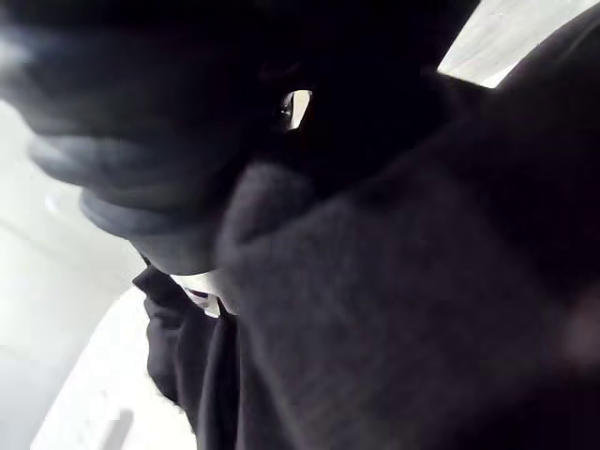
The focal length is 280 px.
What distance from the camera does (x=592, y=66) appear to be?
6.1 cm

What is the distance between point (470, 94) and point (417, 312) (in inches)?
1.83

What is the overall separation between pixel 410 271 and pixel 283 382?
0.100 feet

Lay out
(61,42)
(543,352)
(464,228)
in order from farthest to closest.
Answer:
(543,352), (464,228), (61,42)

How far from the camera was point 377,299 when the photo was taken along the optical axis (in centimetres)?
5.0

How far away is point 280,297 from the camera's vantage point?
0.179 feet

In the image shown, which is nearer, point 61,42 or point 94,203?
point 61,42

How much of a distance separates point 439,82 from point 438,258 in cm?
3.9

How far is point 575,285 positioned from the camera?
4.2 cm

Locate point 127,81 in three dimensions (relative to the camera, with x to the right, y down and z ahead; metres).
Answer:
(-0.020, -0.018, 0.034)

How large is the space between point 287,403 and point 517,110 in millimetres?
73

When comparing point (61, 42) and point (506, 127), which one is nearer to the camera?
point (61, 42)

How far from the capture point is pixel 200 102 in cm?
4.0

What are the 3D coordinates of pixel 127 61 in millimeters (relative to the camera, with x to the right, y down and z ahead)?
(-19, -20, 33)

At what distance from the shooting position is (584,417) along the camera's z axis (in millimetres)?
49

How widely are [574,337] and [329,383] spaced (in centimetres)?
3.7

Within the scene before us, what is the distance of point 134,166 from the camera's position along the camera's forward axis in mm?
44

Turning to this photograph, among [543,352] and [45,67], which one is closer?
[45,67]

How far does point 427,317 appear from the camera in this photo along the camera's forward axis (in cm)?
7.3

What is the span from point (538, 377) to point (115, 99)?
112mm

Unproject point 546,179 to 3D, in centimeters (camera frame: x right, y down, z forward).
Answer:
(4.6, -1.0, 5.1)

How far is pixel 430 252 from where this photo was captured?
0.159ft

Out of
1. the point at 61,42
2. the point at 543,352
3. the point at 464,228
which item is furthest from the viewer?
the point at 543,352
